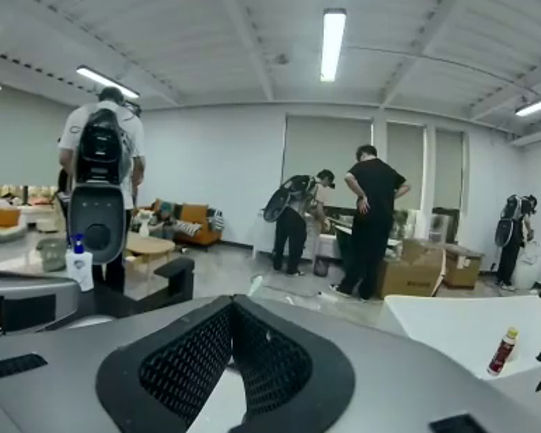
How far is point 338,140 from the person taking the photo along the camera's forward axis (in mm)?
3577

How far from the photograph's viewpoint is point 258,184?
146.05 inches

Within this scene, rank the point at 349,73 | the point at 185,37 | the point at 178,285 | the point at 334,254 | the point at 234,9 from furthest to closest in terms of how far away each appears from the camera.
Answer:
1. the point at 334,254
2. the point at 349,73
3. the point at 185,37
4. the point at 234,9
5. the point at 178,285

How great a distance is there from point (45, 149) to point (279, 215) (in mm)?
4519

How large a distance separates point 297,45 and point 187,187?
119.82 inches

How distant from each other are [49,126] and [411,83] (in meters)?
6.337

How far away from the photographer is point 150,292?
1.822 metres

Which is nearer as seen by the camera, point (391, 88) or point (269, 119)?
point (391, 88)

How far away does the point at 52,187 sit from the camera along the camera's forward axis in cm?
279.8

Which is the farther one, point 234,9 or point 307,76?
point 307,76

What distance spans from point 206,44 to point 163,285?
291.2 centimetres

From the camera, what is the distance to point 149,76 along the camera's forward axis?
259.5cm

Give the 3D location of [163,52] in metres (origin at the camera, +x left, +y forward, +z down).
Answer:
(1.388, 2.118, -2.223)

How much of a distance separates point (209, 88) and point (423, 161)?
4052mm

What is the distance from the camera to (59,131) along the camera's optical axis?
8.906 feet

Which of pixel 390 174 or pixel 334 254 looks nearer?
pixel 390 174

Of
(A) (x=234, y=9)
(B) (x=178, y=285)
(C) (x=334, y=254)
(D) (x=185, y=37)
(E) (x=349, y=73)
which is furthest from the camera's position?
(C) (x=334, y=254)

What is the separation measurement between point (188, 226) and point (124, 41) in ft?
9.446

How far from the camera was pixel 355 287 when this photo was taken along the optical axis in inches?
99.37

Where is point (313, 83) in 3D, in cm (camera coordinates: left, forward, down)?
(-74.3, 301.0, -209.5)

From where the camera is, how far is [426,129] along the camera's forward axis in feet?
10.598

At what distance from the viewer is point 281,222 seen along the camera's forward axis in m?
2.709

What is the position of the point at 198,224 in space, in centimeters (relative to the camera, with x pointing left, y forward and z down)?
(117.2, 332.4, 15.2)
